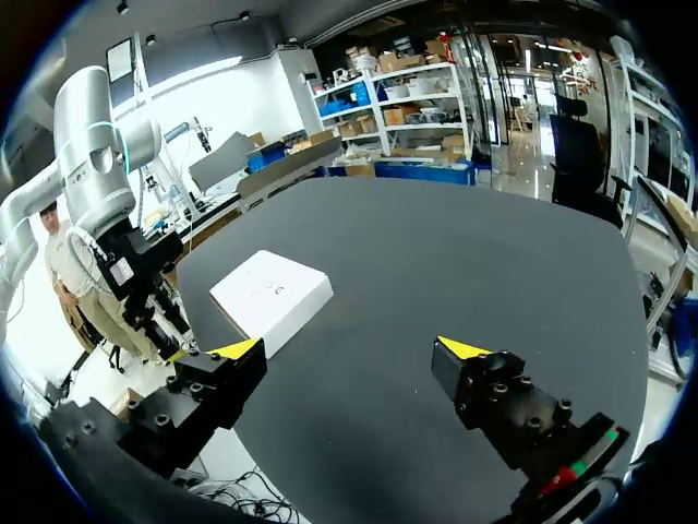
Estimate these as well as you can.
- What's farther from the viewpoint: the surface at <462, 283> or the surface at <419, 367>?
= surface at <462, 283>
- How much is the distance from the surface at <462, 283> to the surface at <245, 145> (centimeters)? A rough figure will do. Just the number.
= 350
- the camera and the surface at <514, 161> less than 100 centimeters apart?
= No.
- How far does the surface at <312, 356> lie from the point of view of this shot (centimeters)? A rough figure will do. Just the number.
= 26
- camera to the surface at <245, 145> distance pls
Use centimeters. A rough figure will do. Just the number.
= 280
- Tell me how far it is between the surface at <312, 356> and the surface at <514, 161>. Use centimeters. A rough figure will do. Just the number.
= 394
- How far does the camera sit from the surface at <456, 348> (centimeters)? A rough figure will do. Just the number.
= 9
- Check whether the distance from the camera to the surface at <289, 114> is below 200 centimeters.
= No.
